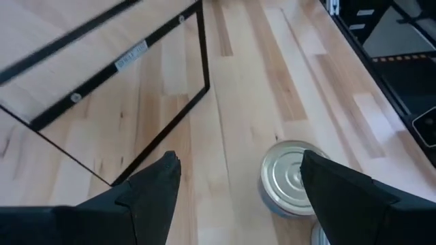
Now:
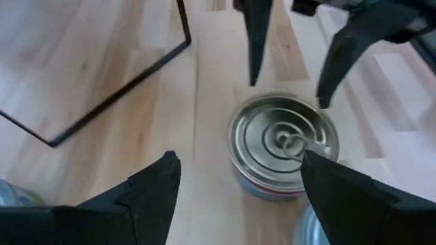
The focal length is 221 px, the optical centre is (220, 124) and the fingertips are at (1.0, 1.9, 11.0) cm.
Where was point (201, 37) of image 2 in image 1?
[216, 82]
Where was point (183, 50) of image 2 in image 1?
[204, 95]
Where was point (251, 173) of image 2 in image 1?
[279, 201]
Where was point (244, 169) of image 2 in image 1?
[274, 198]
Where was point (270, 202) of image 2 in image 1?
[292, 220]
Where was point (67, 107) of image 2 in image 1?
[117, 152]
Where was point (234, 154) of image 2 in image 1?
[267, 186]
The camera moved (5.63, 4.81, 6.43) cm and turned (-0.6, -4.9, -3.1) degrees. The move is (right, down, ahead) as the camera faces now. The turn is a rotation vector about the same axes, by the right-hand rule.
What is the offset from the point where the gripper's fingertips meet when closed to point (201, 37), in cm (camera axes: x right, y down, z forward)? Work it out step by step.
Same point in image 1: (216, 82)
Lens distortion: small
Without the rotation = (216, 82) rotated by (0.6, 4.9, 3.1) degrees = (237, 80)
Disparity in y = 80 - 37 = 43 px
Pixels from centre = 80 - 124 = -44 px
Depth = (focal length · move down - pixels from centre · move ahead) / disparity = (221 · 4.81 - (-44) · 6.43) / 43 = (1063.01 - (-282.92)) / 43 = 1345.93 / 43 = 31.3 cm
Right of the camera = (x - centre x) · depth / focal length = (201 - 220) · 31.3 / 221 = -2.7 cm
Down from the camera = (y - centre y) · depth / focal length = (37 - 124) · 31.3 / 221 = -12.3 cm
Offset = (right, down, depth) - fingertips = (-2.7, -12.3, 31.3) - (1.0, 1.9, 11.0) = (-3.7, -14.2, 20.3) cm
Would closing now pinch that exact spot? no
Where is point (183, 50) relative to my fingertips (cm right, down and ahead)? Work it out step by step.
Same point in image 1: (204, 95)
Lens distortion: small
Without the rotation = (204, 95) rotated by (0.6, 4.9, 3.1) degrees = (225, 92)
Disparity in x = 225 - 183 = 42 px
Pixels from centre = 225 - 220 = 5 px
Depth = (focal length · move right - pixels from centre · move ahead) / disparity = (221 · 5.63 - 5 · 6.43) / 42 = (1244.23 - 32.15) / 42 = 1212.08 / 42 = 28.9 cm
Right of the camera ≈ -4.8 cm
Down from the camera ≈ -9.8 cm
Offset = (right, down, depth) - fingertips = (-4.8, -9.8, 28.9) - (1.0, 1.9, 11.0) = (-5.8, -11.7, 17.9) cm
Would closing now pinch that exact spot? no
